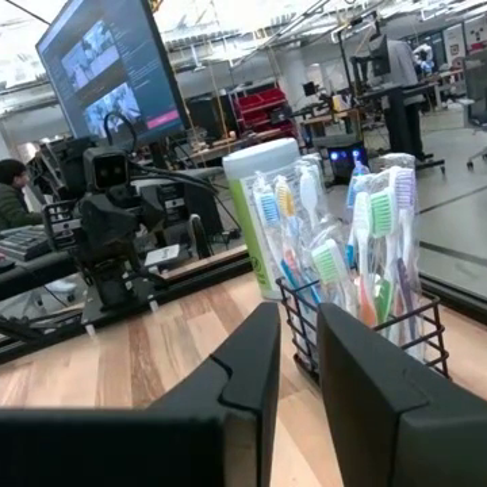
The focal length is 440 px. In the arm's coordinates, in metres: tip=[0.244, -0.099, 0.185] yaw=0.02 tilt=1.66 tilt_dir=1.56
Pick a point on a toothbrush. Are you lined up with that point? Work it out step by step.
Toothbrush: pixel (361, 223)
Where the gripper would land, going straight down: below the picture
Offset right in the picture ≈ 0.057 m
Offset up in the picture ≈ 0.200 m
Picture right, in the arm's axes = (cos(yaw), sin(yaw)) = (cos(0.02), sin(0.02)) = (1.000, 0.020)
Picture up, in the arm's axes = (-sin(yaw), cos(yaw)) = (-0.020, 1.000)
Move = offset right × picture right + offset up × picture up = 0.057 × (1.000, 0.020) + 0.200 × (-0.020, 1.000) = (0.053, 0.201) m
Goal = tip + move = (0.244, -0.099) + (0.053, 0.201) = (0.297, 0.102) m
Distance to move = √(0.053² + 0.201²) = 0.208 m
Lined up (within 0.02 m)? 0.208 ≥ 0.02, so no
